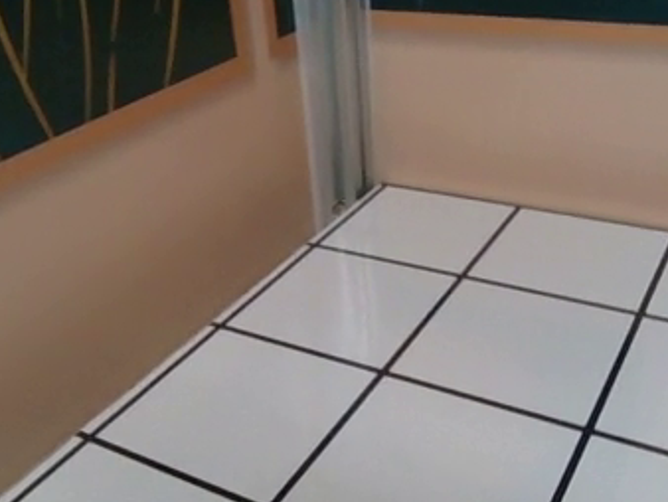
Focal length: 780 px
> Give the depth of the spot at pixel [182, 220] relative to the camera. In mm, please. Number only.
464
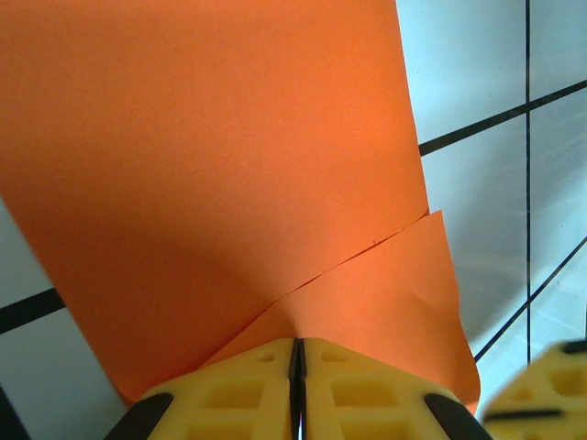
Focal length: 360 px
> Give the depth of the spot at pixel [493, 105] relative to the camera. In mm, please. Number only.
141
